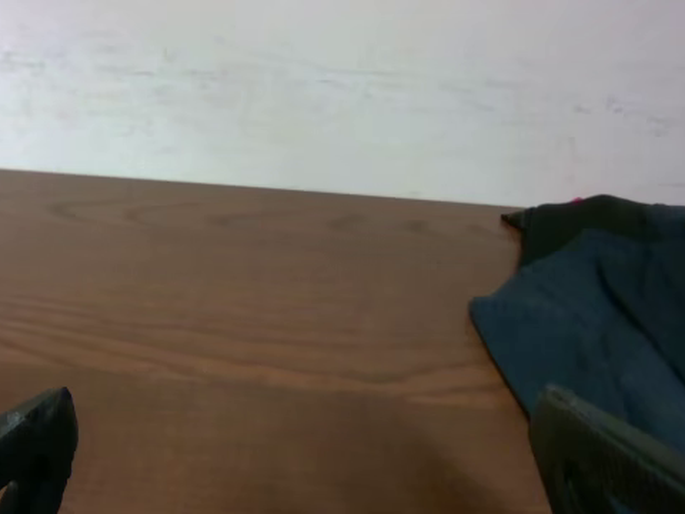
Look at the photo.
1. Who's farther from the camera here, the point at (250,157) or the point at (112,491)? Reply in plain English.
The point at (250,157), by depth.
2. The point at (60,143): how much farther than the point at (557,287)? Reply in plain English.
Approximately 15.8 cm.
3. dist the point at (250,157) to the point at (112,491)? Reply in plain English.
Estimated: 43.5 cm.
4. How far from the point at (60,143) is the point at (453,271)? Reply in plain English.
Close to 52.2 cm.
5. i need the depth for the point at (582,147)
Reply in plain English.
It's roughly 58.7 cm from the lens.
6. which is deeper the point at (120,433) or the point at (453,271)
Reply in plain English.
That would be the point at (453,271).
7. What's the length of the vector from the point at (582,147) to the point at (120,433)? Reply in plain English.
Around 58.2 cm.
